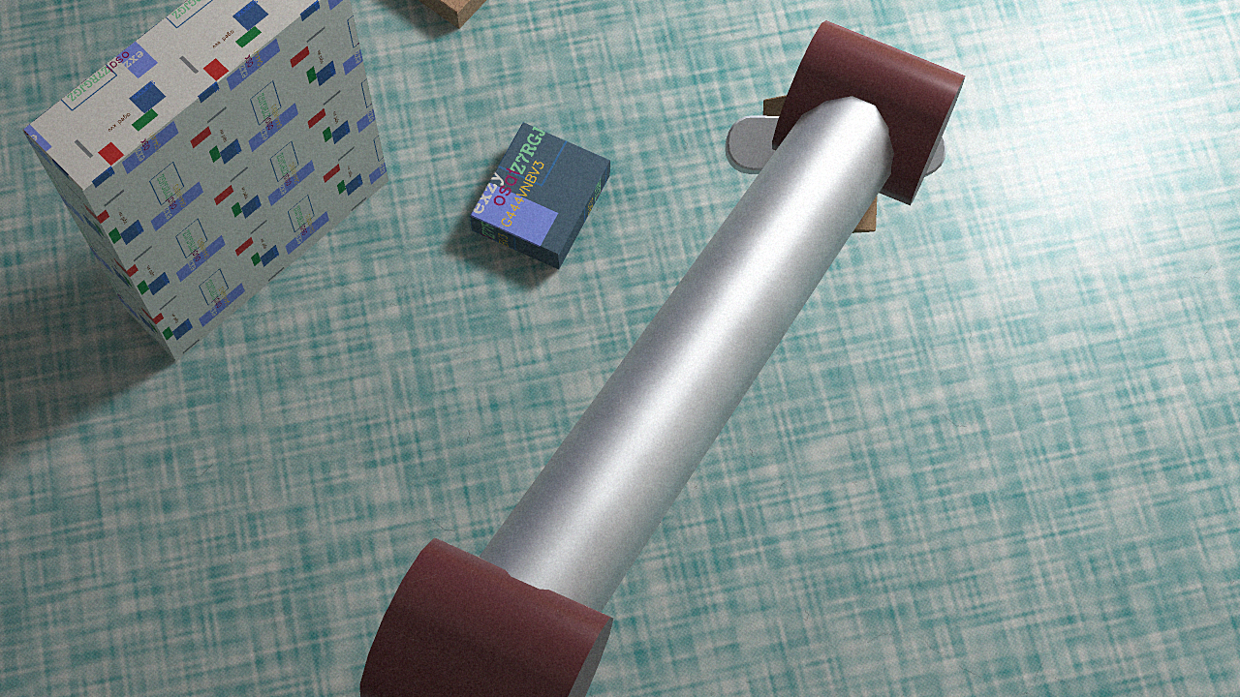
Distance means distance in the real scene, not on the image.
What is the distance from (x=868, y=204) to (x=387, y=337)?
2.081 ft

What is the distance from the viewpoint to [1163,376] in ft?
4.489

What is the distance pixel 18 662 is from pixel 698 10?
0.679 meters

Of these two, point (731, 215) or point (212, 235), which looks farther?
point (212, 235)

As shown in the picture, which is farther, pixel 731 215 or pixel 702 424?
pixel 731 215

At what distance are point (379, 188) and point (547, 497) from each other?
78.1cm

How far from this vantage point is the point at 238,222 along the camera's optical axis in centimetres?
128.2

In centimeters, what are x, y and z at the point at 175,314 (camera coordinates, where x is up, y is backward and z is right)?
(2.3, -130.8, -30.0)

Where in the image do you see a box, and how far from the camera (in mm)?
(541, 196), 1384 mm

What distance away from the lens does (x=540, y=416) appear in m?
1.350

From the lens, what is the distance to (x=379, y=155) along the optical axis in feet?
4.499

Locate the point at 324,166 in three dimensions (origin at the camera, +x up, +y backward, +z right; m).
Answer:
(0.124, -1.318, -0.201)

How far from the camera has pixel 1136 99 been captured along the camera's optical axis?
144.9 centimetres

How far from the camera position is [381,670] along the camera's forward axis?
62.1cm

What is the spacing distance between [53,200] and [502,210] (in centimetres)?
32.8

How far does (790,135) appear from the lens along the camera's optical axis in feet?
2.629

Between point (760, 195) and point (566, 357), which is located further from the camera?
point (566, 357)

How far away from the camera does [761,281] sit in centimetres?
73.7
